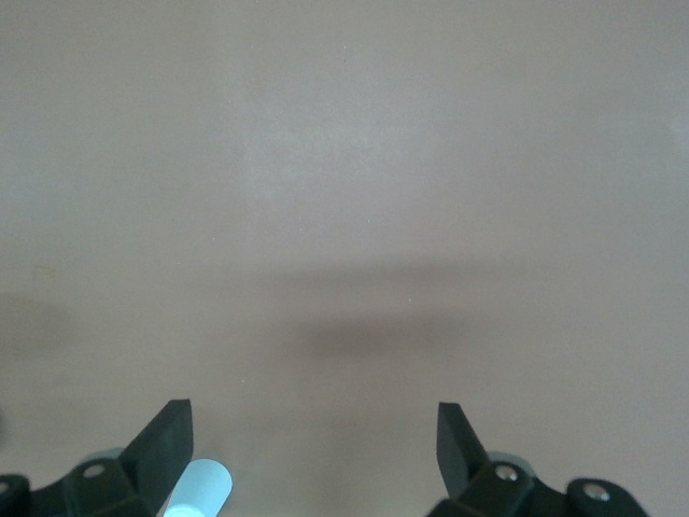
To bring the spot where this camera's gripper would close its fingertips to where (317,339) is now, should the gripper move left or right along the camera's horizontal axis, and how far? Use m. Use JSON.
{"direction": "left", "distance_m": 0.030}

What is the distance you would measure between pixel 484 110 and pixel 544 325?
29.5 centimetres

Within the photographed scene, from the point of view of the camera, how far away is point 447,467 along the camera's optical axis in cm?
13.3

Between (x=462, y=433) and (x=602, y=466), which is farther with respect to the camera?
(x=602, y=466)

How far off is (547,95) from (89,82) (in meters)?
0.574

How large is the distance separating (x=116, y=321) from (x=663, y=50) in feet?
2.570

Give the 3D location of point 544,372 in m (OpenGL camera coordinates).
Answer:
(0.272, -0.155, -0.572)

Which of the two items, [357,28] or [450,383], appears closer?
[357,28]

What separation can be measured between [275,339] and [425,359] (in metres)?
0.208

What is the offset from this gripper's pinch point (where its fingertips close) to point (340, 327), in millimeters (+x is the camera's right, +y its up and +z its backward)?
(2, -32, -401)

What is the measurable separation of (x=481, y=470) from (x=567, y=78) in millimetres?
546

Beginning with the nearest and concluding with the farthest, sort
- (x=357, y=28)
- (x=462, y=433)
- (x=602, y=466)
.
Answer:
(x=462, y=433) → (x=357, y=28) → (x=602, y=466)

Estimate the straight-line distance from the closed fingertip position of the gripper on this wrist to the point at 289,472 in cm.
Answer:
50.6

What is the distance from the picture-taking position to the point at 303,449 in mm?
593

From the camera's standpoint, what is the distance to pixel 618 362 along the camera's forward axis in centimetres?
56.8

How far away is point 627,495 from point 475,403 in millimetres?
517

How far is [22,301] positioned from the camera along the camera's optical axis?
56.3 centimetres

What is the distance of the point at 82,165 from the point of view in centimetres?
53.4

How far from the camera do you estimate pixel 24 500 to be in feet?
0.332

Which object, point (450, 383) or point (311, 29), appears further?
point (450, 383)

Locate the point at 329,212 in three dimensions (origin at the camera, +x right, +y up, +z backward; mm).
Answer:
(-22, 61, -541)

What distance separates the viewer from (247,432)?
23.23 inches

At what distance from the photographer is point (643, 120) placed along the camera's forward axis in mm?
519

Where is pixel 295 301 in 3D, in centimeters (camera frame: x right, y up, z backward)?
(-6.9, -5.5, -56.0)

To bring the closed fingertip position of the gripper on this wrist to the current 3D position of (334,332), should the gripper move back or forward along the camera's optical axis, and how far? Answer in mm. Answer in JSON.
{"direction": "forward", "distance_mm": 402}

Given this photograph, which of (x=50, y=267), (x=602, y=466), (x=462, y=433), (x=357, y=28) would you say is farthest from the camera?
(x=602, y=466)

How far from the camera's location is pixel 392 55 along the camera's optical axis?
0.511 m
